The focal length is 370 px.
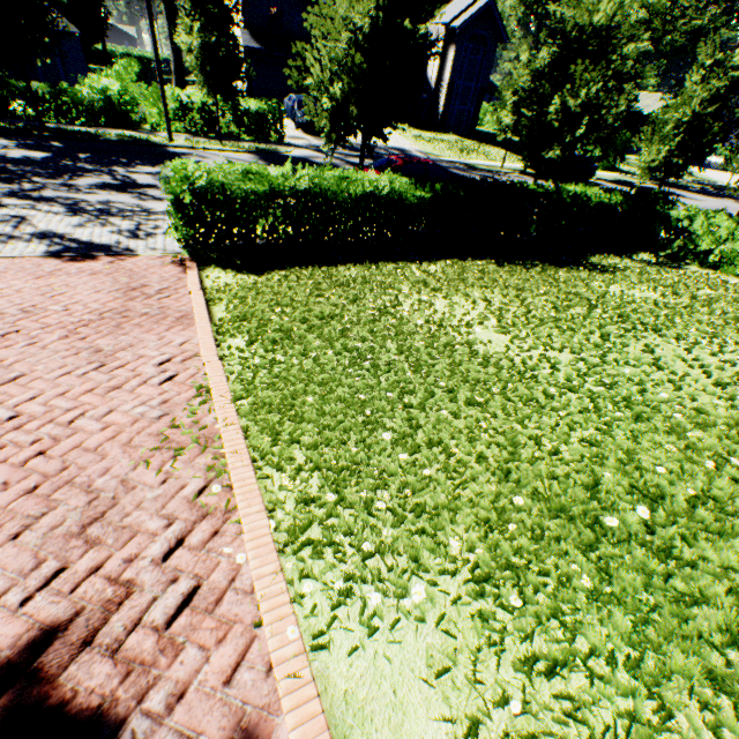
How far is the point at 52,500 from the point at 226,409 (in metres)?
1.49

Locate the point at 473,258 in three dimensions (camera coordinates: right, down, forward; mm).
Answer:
(2802, -2987, 9906)

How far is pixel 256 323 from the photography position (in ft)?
17.9

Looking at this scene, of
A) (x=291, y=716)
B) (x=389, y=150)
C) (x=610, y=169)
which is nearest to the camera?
(x=291, y=716)

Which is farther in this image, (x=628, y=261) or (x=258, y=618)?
(x=628, y=261)

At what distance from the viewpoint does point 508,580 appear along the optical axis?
8.17 ft

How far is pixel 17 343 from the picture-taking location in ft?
15.1

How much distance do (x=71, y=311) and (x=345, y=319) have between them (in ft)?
13.4

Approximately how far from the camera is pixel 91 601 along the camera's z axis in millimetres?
2256

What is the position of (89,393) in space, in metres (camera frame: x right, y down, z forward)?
(-2.96, 0.25, 3.91)

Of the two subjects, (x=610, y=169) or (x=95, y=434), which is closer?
(x=95, y=434)

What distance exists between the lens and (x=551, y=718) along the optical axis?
1.85 metres

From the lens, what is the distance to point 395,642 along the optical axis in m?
2.14

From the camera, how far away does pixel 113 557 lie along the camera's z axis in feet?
8.15

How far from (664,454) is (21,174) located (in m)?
16.5

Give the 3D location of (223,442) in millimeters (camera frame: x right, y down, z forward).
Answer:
(-1342, 674, 3395)

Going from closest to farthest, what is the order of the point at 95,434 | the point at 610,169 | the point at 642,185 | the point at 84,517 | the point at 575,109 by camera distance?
the point at 84,517 < the point at 95,434 < the point at 575,109 < the point at 642,185 < the point at 610,169

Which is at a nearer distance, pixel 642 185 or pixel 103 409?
pixel 103 409

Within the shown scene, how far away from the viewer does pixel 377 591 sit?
2.39m

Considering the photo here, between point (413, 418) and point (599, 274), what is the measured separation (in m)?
8.61

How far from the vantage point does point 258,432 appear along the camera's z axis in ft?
11.6

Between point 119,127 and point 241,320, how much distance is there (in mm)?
19739

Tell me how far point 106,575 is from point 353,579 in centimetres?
159
